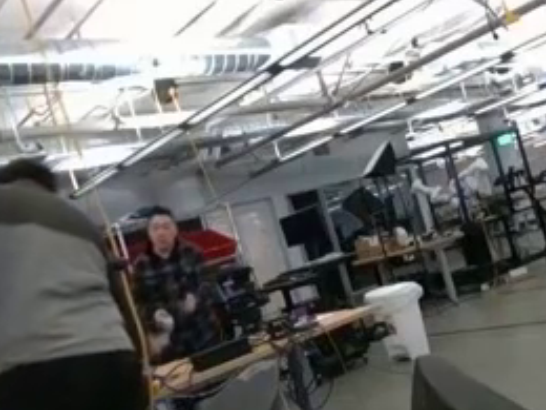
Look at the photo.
Q: Which of the point at (448, 385) or the table at (324, 324) is the shorter distance from the camera?
A: The point at (448, 385).
Q: what is distance of the point at (490, 28) to the camera
Use feet. A rough figure will do.
A: 17 ft.
Q: What's the camera depth reading for the point at (437, 169) in feet? A rough figure will do.
A: 19 ft.
Q: depth from camera for the point at (64, 139)
Use feet. A rough figure will do.
A: 16 ft.
Q: Could you work out the distance between the point at (64, 139) and the table at (324, 324) in feet? A rough figure will do.
A: 9 ft.
